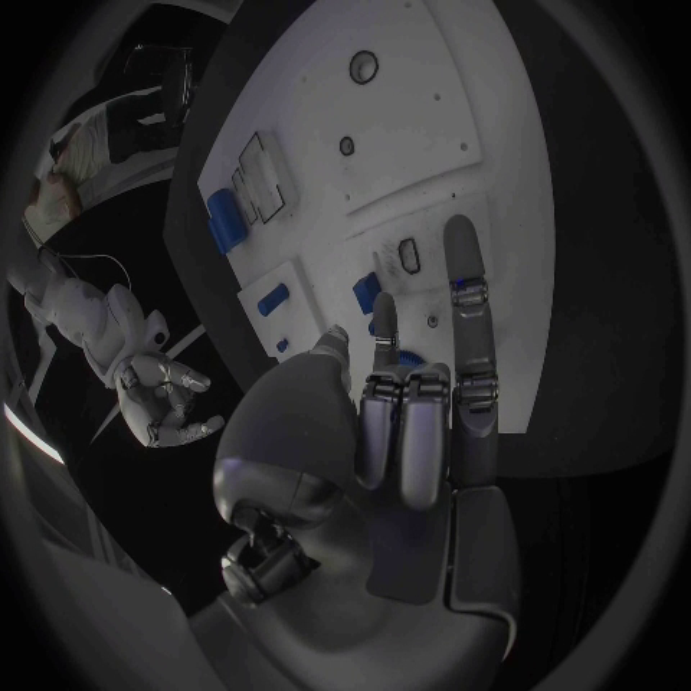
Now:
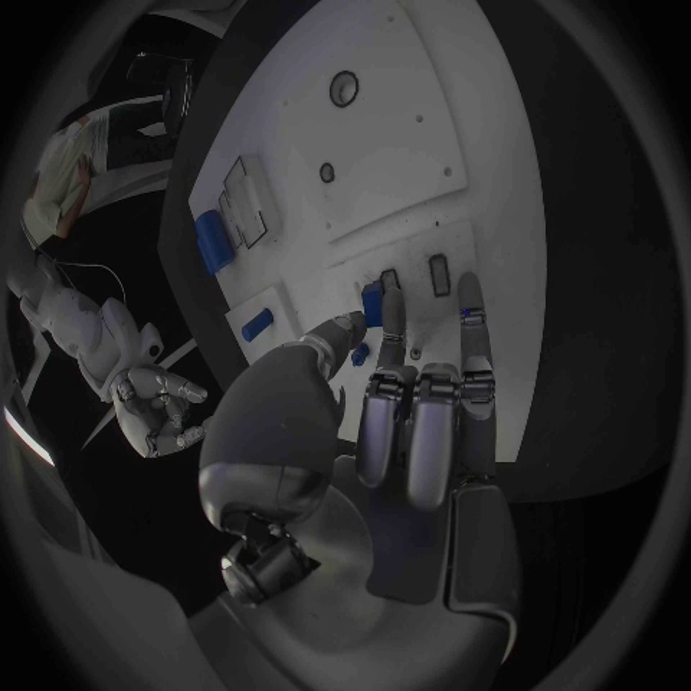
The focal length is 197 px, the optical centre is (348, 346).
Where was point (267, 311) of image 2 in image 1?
[282, 286]
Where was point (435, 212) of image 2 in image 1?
[452, 184]
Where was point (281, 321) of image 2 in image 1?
[297, 295]
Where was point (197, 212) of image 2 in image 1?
[208, 193]
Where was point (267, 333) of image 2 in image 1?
[282, 307]
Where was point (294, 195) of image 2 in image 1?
[311, 169]
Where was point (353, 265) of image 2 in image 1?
[372, 235]
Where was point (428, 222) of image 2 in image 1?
[445, 194]
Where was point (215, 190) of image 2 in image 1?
[228, 169]
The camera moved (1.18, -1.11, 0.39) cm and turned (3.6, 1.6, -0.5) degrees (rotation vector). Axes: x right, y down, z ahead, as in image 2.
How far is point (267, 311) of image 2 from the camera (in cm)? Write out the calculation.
In image 1: (282, 286)
Lens distortion: too large to triangulate
Depth ≈ 21.7 cm
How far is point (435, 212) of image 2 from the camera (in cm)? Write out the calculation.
In image 1: (452, 184)
Lens distortion: too large to triangulate
Depth ≈ 11.1 cm
